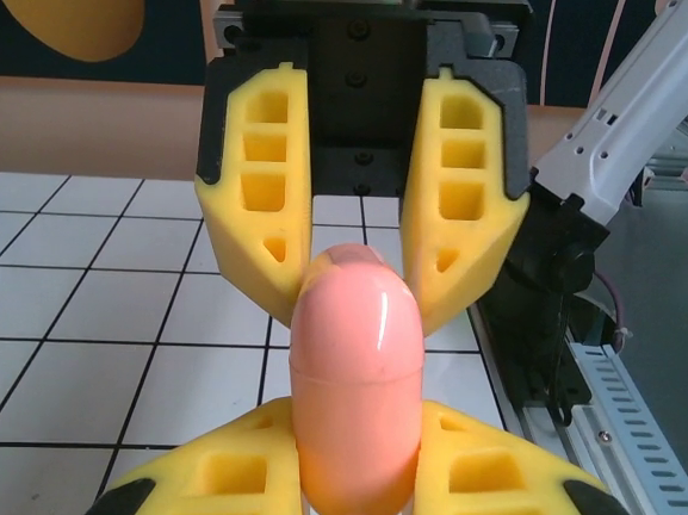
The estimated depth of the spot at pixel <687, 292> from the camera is 53.4 centimeters.
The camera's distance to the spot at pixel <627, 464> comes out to 36.1 centimeters.
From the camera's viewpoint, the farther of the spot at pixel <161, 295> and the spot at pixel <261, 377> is the spot at pixel <161, 295>.
